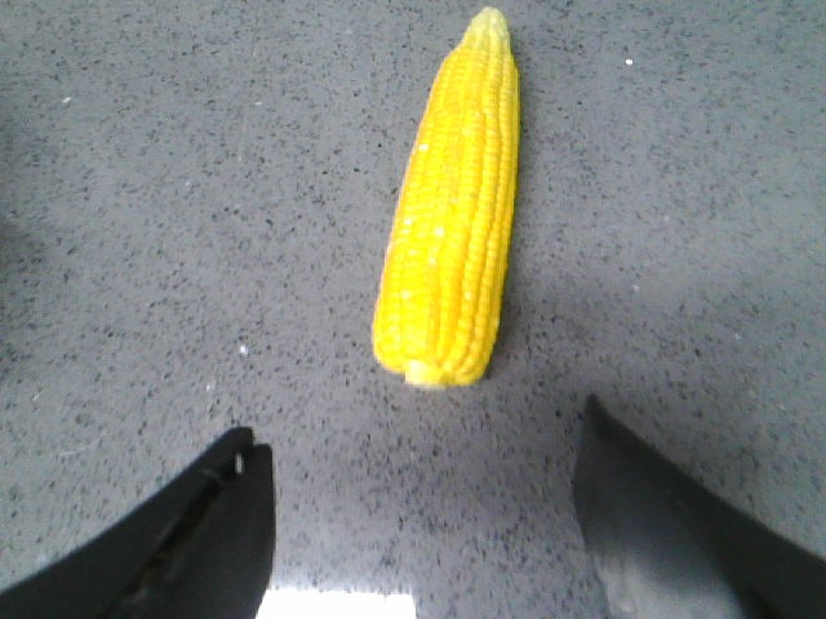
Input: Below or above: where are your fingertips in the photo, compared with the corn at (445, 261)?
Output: The fingertips appear below the corn at (445, 261) in the photo.
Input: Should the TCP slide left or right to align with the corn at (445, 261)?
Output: Going by the photo, right.
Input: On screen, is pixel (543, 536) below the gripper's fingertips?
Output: Yes.
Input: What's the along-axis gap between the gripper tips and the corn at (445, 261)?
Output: 0.144 m along the approach axis.
